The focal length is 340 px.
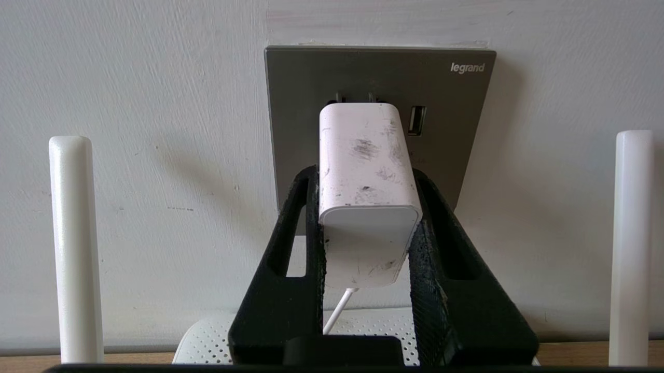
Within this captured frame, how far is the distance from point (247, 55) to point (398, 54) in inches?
2.29

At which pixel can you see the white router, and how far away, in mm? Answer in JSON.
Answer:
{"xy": [207, 342], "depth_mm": 190}

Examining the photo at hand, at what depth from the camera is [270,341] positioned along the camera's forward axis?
6.8 centimetres

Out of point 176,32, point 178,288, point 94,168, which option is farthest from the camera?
point 178,288

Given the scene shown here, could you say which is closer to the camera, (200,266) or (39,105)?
(39,105)

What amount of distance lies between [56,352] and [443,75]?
0.290m

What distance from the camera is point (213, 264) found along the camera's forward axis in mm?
190

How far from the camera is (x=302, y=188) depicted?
116mm

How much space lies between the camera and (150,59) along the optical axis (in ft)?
0.432

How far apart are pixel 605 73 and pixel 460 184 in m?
0.073

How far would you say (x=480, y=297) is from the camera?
76 mm

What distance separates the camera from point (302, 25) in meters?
0.126

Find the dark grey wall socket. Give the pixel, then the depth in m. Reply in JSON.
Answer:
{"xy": [312, 77], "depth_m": 0.129}

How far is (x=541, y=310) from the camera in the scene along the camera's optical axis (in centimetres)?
21.9

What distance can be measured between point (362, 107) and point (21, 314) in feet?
0.790

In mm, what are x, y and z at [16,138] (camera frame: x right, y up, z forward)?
(-140, 24, 148)

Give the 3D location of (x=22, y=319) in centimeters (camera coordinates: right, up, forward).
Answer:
(-19.2, -7.8, 20.6)

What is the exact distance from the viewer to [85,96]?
139 mm

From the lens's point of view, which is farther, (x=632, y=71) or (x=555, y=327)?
(x=555, y=327)

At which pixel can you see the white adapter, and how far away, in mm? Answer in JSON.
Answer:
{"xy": [363, 155], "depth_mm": 107}
